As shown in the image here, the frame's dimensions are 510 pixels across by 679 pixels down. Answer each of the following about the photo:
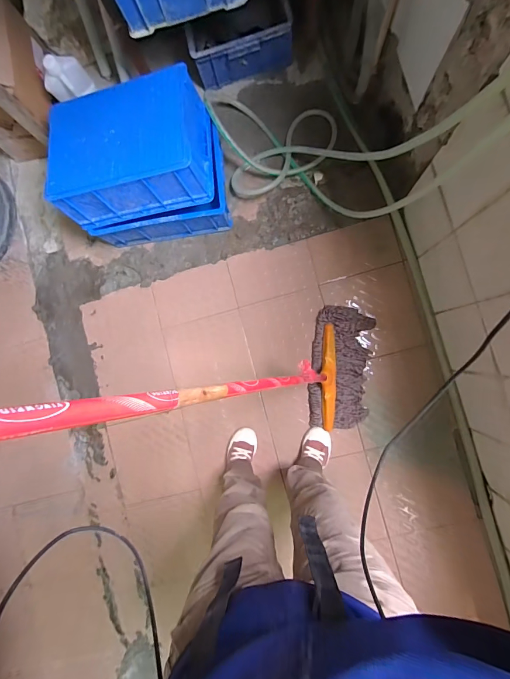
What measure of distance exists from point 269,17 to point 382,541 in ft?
5.713

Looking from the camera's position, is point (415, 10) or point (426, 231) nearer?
point (415, 10)

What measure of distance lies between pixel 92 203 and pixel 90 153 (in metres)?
0.135

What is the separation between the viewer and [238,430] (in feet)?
4.060

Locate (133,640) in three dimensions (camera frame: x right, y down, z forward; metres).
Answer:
(-0.433, 1.071, 1.233)

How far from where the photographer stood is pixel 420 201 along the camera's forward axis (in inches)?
45.48

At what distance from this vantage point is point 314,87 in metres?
1.253

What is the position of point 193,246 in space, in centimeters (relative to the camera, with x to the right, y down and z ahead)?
(-22.7, -34.0, 127.4)

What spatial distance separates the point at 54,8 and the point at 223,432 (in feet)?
5.142

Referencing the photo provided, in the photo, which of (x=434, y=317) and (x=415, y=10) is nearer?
(x=415, y=10)

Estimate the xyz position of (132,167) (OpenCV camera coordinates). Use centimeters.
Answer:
(-33.8, -47.4, 95.8)

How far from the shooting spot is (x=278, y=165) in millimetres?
1222

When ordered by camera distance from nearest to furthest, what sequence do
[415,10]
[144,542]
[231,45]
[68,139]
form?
[415,10] < [68,139] < [231,45] < [144,542]

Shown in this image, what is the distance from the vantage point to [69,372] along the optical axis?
1301 mm

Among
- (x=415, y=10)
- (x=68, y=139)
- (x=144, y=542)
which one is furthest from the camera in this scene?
(x=144, y=542)

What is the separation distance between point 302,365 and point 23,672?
148.1 centimetres

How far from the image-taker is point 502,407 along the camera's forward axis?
3.059 feet

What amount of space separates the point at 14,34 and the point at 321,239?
45.24 inches

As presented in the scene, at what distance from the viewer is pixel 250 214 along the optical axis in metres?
1.262

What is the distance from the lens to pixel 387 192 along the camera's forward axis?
117.0cm

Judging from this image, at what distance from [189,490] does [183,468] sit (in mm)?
81

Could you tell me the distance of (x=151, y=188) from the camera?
39.22 inches
